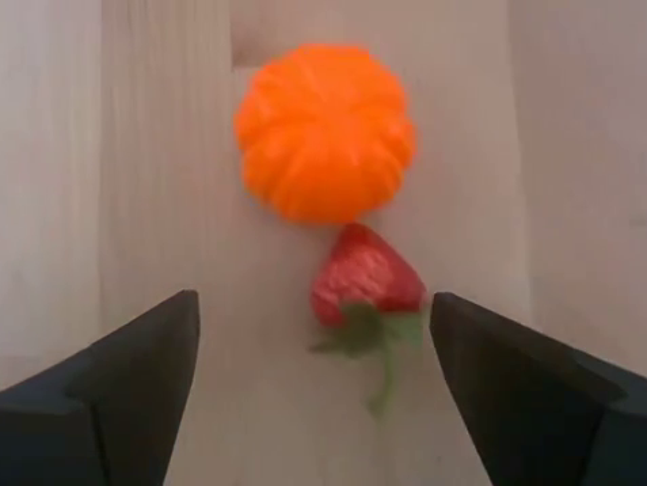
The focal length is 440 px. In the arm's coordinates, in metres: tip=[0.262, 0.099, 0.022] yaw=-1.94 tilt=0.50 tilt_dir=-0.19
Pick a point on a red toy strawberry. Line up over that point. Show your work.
Red toy strawberry: at (368, 297)
Where the gripper would land: (324, 313)
Error right in the picture ~ 0.012 m
Error up in the picture ~ 0.005 m
Picture right, in the arm's axes = (cos(yaw), sin(yaw)) = (cos(-1.94), sin(-1.94)) = (-0.361, -0.933)
Picture up, in the arm's axes = (-sin(yaw), cos(yaw)) = (0.933, -0.361)
Move = error right * picture right + error up * picture up = 0.012 * (-0.361, -0.933) + 0.005 * (0.933, -0.361) = (0.000, -0.013) m
Target = tip + move = (0.262, 0.099) + (0.000, -0.013) = (0.262, 0.086) m
Length of the move = sqrt(0.000**2 + (-0.013)**2) = 0.013 m
Already lined up (within 0.02 m)? 0.013 < 0.02, so yes
